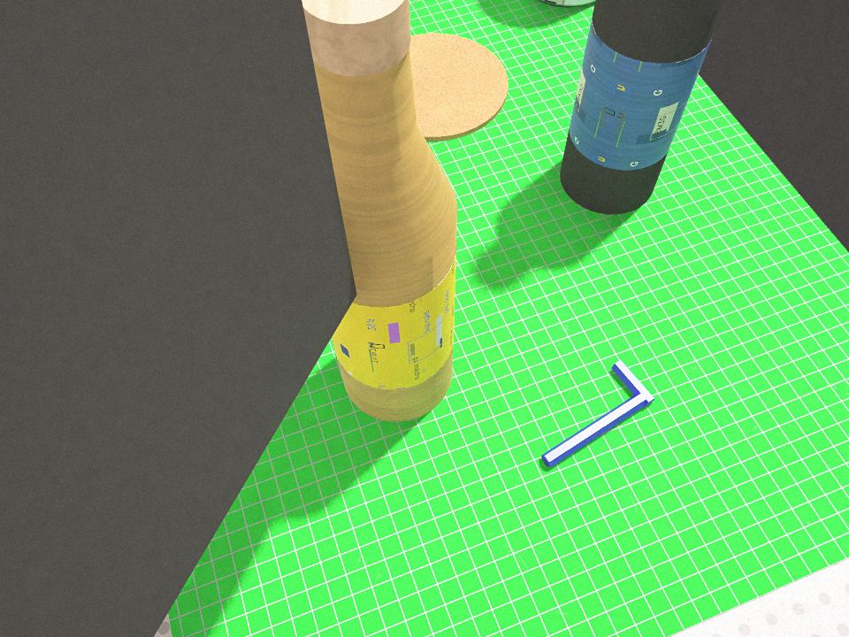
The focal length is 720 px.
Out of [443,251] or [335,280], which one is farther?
[443,251]

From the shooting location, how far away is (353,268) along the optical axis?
0.849 ft

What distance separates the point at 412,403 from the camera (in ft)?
1.186

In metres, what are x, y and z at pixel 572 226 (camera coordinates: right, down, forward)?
(0.091, -0.056, 0.441)

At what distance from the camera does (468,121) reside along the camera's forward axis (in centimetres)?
48.3

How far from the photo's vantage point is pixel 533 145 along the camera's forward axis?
18.74 inches

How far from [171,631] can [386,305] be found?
18.6cm

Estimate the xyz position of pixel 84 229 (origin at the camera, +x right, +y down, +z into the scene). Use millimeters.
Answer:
(-60, -16, 126)

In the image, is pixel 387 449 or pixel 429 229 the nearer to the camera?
pixel 429 229

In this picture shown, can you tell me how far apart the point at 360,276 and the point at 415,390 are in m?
0.103

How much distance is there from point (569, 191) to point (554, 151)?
1.50 inches

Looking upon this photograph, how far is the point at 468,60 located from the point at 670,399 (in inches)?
11.08

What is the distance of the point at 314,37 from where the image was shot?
0.642 feet

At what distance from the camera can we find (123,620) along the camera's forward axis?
0.191 m

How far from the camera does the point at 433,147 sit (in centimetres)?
47.7

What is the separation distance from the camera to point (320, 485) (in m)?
0.361

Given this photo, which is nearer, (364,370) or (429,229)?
(429,229)
